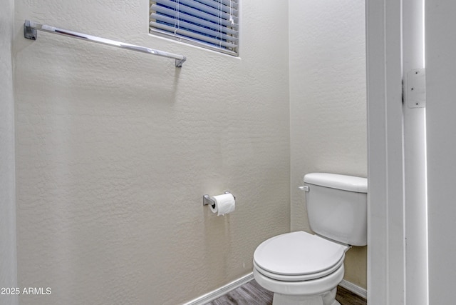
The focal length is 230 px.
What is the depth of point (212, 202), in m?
1.418
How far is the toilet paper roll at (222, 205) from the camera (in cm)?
138.3
